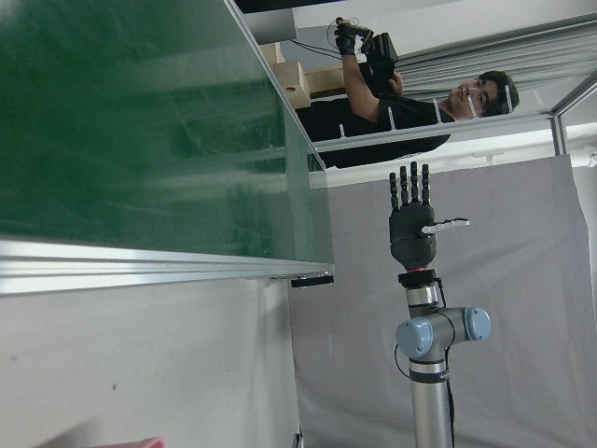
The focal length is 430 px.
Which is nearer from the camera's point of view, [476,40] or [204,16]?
[204,16]

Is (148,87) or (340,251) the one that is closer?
(148,87)

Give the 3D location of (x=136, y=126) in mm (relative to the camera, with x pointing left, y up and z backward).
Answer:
(88, 52, -230)

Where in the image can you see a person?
(420, 103)

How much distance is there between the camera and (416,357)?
2.932 ft

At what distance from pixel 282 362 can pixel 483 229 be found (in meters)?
0.751

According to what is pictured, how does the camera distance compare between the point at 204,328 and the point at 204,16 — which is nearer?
the point at 204,16

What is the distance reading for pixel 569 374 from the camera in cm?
126.8

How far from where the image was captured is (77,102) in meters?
0.184

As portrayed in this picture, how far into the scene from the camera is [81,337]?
18.31 inches

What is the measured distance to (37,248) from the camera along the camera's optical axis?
0.155 meters

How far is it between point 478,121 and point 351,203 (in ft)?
1.576

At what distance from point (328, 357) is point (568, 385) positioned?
28.15 inches

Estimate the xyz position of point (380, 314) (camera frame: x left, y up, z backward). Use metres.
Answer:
(-0.257, -0.290, -1.384)

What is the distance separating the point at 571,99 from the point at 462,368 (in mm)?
853

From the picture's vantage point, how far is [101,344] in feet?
1.622

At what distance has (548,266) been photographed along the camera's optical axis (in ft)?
4.291

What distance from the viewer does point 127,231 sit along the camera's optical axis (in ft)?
0.700
